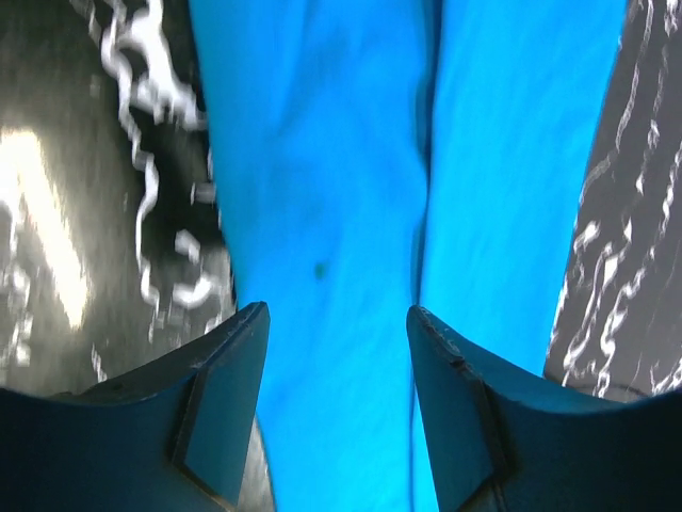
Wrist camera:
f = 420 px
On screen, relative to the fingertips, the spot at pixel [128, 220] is higher.
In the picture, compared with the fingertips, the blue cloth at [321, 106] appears higher.
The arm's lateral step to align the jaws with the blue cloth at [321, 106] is 7 millimeters left.
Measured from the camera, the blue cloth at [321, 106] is 156 millimeters away.
